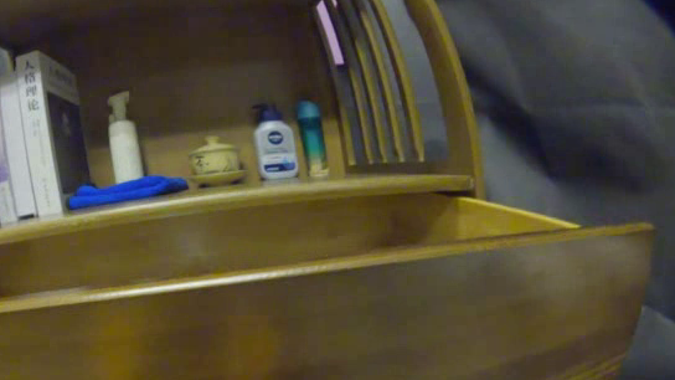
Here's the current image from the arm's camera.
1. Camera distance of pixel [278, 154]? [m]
0.626 metres
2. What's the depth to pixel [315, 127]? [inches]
25.8 inches
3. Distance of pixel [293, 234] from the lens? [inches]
14.4 inches
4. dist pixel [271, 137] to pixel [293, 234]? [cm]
30.1 centimetres
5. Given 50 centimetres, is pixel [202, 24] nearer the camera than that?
no
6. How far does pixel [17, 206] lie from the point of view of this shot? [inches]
15.7 inches
